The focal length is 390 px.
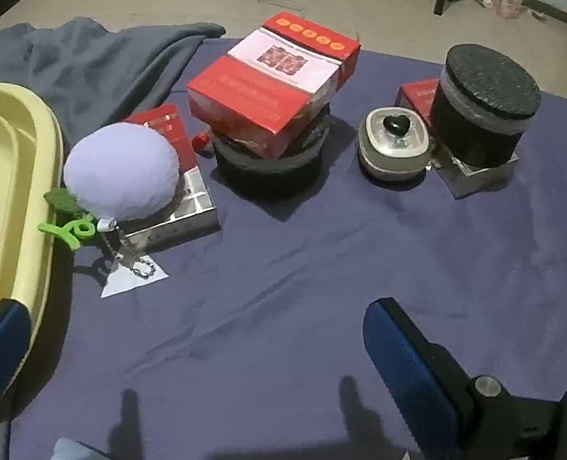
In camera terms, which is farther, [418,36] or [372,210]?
[418,36]

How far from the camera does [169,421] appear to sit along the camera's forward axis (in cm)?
17.4

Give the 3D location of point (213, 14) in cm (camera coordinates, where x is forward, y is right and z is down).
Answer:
(134.0, -24.1, -84.0)

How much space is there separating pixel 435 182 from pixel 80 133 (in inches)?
10.05

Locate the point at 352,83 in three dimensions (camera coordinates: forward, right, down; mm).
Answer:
(305, 62, -118)

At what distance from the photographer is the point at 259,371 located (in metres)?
0.19

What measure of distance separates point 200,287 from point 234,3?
1.54m

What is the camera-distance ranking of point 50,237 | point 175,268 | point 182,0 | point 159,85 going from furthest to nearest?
point 182,0
point 159,85
point 175,268
point 50,237

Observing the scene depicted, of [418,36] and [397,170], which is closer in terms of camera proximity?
[397,170]

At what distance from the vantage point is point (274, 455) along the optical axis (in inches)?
6.76

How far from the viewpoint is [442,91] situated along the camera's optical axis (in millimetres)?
225

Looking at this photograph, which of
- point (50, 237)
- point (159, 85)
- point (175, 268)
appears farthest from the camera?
point (159, 85)

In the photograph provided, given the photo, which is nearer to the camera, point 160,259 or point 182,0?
point 160,259

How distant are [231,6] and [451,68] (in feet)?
4.79

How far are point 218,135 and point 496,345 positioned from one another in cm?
21.1

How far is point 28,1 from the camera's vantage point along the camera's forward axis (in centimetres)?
134.4

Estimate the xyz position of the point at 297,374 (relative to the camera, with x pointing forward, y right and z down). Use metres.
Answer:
(0.195, 0.010, 0.075)

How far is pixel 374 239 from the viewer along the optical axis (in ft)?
0.78

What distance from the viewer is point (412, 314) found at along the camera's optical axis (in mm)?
215

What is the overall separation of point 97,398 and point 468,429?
17.8 cm

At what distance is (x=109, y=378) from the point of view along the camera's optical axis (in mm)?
181

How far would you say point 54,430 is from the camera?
0.16 m

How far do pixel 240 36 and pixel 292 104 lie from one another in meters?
1.26
